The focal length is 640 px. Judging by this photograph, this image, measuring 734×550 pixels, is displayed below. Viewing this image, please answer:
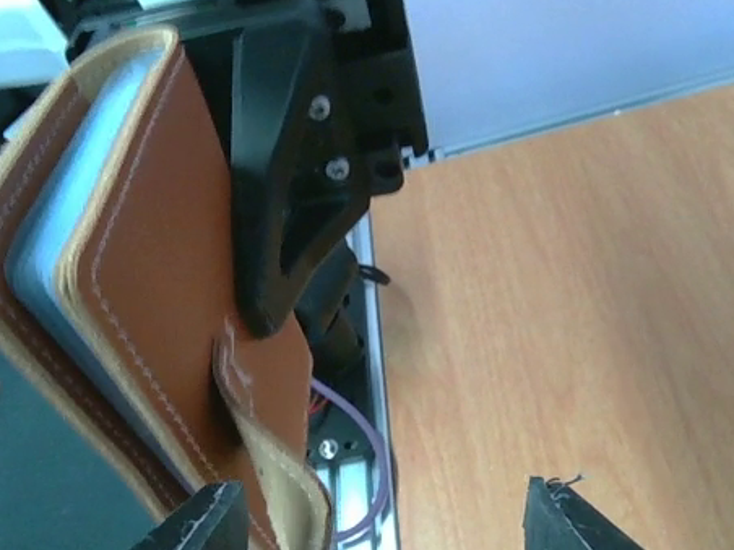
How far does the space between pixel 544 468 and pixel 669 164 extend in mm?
324

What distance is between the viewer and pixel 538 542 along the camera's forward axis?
0.090 meters

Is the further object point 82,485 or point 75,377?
point 82,485

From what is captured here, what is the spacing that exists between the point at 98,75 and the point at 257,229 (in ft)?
0.149

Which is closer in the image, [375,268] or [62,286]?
[62,286]

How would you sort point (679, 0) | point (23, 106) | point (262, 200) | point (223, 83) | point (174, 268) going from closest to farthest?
point (174, 268) → point (262, 200) → point (223, 83) → point (23, 106) → point (679, 0)

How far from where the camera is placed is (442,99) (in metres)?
0.733

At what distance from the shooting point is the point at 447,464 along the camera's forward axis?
47.2cm

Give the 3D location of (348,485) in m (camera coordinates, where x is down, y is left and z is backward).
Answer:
(0.160, 0.014, -0.482)

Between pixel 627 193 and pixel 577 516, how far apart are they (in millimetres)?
564

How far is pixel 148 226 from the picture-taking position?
99 mm

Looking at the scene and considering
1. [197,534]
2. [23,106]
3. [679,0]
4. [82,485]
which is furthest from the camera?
[679,0]

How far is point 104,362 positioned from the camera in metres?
0.088

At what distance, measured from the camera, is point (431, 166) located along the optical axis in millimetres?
693

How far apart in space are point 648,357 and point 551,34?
37.6 cm

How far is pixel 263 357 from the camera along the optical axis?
14.6 centimetres

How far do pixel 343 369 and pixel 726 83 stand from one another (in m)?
0.491

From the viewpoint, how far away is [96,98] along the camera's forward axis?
0.114 m

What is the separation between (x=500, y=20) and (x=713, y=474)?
18.90 inches

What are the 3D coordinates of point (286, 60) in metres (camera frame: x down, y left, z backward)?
(-0.053, 0.020, -0.158)

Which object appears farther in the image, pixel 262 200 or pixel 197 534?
pixel 262 200

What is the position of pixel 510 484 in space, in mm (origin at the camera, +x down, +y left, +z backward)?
(149, -103, -449)

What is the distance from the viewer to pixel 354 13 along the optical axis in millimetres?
179
